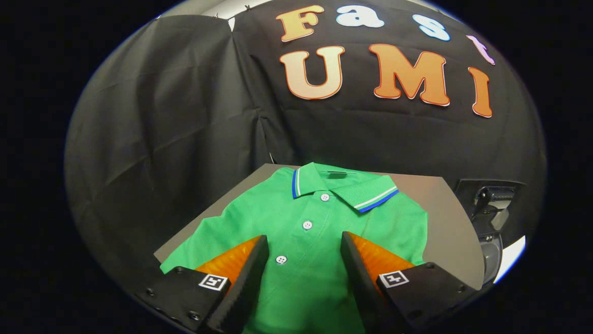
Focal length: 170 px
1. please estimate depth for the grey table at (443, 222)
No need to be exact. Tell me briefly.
Close to 0.16m.
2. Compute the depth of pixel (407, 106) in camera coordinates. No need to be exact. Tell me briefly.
0.60m, roughly.
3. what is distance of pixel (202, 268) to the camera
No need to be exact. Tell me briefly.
Somewhere near 0.08m.
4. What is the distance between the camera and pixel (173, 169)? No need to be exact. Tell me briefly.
Somewhere near 0.62m.
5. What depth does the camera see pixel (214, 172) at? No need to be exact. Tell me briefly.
0.82m, roughly.
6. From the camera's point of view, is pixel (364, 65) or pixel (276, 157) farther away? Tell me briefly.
pixel (276, 157)
